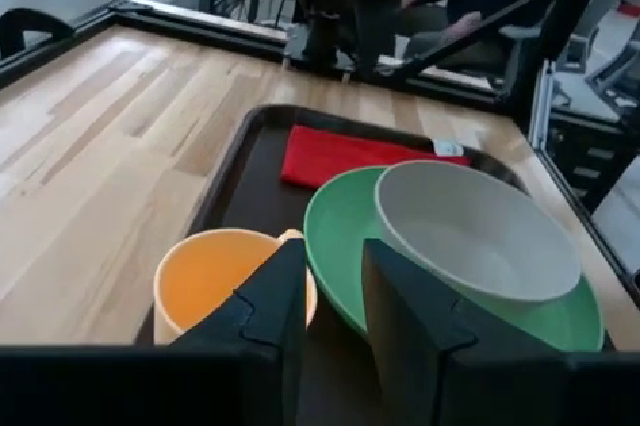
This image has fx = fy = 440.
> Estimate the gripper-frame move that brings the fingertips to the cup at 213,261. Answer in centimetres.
6 cm left / 8 cm down / 14 cm forward
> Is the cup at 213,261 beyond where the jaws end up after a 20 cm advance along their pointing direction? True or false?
False
